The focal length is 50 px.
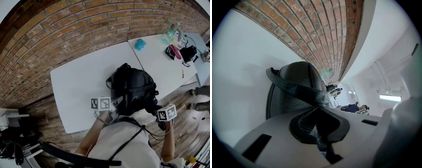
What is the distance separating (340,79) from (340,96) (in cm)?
155.2

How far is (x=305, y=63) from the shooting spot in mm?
164

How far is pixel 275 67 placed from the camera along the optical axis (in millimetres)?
178

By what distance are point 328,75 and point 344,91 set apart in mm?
3191

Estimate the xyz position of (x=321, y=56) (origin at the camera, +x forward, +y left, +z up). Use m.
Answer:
(0.570, -0.057, 0.337)

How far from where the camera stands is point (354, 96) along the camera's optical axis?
2.974 metres

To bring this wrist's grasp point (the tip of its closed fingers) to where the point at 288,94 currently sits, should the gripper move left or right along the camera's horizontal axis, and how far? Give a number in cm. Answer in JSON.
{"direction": "left", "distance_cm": 7.7}

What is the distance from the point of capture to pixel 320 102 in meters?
0.114

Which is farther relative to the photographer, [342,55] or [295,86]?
[342,55]

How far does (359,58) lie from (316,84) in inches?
38.05

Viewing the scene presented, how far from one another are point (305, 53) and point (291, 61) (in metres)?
0.220

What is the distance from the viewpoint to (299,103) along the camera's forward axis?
0.349 ft

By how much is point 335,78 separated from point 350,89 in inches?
80.34

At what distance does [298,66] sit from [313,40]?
0.372 metres

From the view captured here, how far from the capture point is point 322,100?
4.65 inches

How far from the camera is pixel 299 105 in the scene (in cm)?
10.5

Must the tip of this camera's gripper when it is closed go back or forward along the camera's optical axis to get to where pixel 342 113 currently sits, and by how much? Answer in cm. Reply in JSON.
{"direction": "back", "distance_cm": 4.3}

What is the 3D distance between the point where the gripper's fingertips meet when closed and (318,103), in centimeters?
0.7

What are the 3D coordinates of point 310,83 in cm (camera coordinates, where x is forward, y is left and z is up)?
(13.3, 1.7, -0.1)

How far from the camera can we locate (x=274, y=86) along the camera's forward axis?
0.402ft

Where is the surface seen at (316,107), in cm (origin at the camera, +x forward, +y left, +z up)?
(9.9, 0.0, -5.2)

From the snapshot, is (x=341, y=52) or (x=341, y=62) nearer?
(x=341, y=52)

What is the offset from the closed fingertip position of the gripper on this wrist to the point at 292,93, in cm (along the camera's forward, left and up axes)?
(0.0, 6.6, 2.9)

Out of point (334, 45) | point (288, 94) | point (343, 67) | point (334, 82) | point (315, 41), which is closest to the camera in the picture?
point (288, 94)

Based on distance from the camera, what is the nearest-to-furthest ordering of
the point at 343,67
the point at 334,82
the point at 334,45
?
the point at 334,45 < the point at 343,67 < the point at 334,82

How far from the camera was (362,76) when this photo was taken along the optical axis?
7.418 feet

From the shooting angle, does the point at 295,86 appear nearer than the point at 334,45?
Yes
